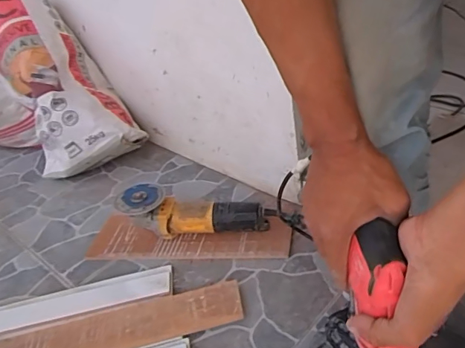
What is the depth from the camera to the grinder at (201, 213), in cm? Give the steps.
Edges: (115, 202), (267, 229)
True size across the view ≈ 29.9 cm
Apparent size = √((267 - 115)² + (229 - 202)²) = 154 px
Focal length ≈ 450 px
Distance = focal length × true size / apparent size = 450 × 29.9 / 154 = 87.4 cm
